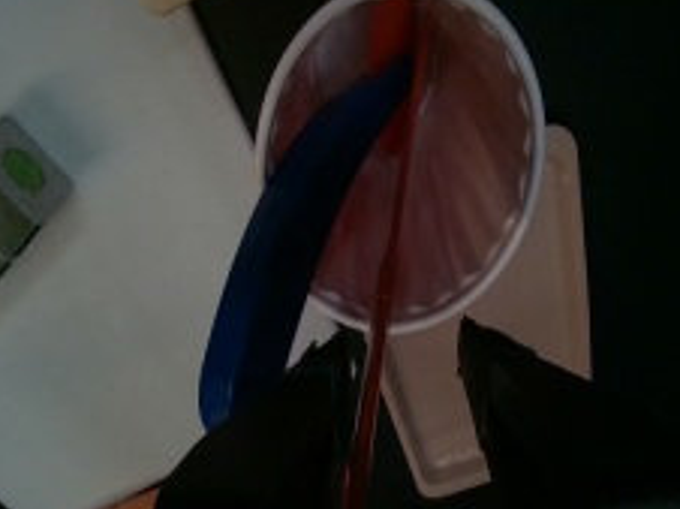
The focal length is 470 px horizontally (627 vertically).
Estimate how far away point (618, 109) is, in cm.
25.1
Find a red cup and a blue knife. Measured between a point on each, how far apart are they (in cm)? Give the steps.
Red cup: pixel (446, 167), depth ≈ 20.9 cm
Blue knife: pixel (290, 248), depth ≈ 13.9 cm
Offset in the image plane ≈ 6.4 cm
Depth offset = 20.9 − 13.9 = 7.0 cm
Straight-line distance = √(offset in the image plane² + depth offset²) = √(6.4² + 7.0²) = 9.5 cm
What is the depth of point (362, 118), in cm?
16.5
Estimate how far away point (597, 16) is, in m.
0.23
